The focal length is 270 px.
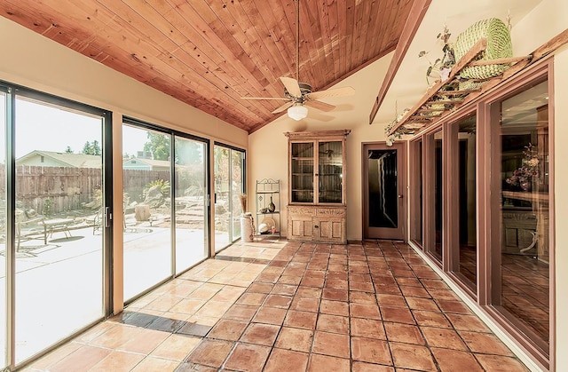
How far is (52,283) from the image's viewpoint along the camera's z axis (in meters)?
2.30

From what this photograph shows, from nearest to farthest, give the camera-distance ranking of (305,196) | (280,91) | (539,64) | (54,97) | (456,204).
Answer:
(539,64) < (54,97) < (456,204) < (280,91) < (305,196)

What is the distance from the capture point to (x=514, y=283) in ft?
10.4

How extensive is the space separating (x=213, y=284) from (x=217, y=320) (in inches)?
36.5

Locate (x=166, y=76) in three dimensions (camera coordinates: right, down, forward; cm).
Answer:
(-137, -127, 310)

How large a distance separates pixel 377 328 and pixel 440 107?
2.41m

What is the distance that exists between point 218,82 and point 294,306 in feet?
9.95

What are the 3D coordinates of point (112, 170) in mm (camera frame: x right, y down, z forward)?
(-1749, -154, 2713)

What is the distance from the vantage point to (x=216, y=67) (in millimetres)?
3312

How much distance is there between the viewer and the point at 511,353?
2.06 m

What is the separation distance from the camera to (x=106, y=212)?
2674mm

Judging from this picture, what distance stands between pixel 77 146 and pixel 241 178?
12.9 ft

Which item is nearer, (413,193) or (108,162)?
(108,162)

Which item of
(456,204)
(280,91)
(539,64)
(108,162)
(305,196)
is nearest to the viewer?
(539,64)

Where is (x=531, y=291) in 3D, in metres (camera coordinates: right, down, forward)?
(2.74, 1.17, 2.96)

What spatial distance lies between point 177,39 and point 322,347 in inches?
122

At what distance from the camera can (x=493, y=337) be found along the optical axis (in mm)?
2270

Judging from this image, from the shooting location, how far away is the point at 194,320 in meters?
2.61

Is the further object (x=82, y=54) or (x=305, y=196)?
(x=305, y=196)

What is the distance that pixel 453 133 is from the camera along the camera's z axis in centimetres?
338

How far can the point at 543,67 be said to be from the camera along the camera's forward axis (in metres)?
1.79

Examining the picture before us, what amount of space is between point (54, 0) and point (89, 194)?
5.16 feet

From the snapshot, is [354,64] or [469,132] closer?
[469,132]
